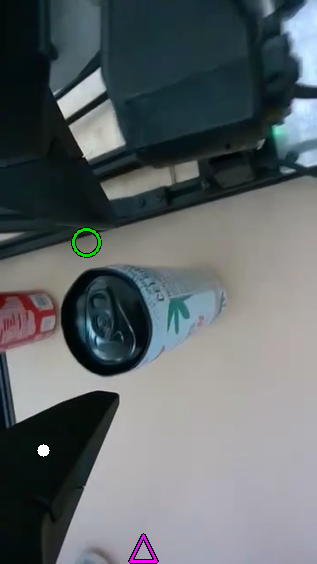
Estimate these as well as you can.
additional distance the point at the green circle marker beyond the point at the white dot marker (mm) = 271
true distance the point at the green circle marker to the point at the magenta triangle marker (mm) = 389
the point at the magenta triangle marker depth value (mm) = 356
